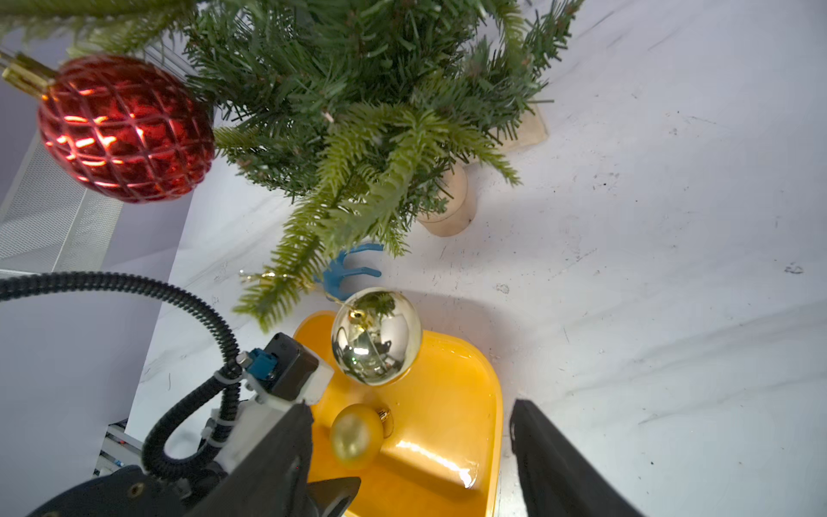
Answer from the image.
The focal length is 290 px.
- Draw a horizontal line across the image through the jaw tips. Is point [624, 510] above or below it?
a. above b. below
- b
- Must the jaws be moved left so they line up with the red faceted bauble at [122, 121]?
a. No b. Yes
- b
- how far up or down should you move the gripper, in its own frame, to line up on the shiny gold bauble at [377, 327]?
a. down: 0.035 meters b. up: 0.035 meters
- a
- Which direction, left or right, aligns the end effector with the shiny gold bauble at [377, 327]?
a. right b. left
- b
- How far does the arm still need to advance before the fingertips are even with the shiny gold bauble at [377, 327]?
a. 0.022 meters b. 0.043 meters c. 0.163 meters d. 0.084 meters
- d
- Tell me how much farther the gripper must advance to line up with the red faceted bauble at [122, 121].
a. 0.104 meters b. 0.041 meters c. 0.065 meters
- c
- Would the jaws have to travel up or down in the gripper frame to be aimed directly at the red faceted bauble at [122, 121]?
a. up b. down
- a
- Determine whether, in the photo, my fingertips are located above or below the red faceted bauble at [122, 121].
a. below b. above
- a
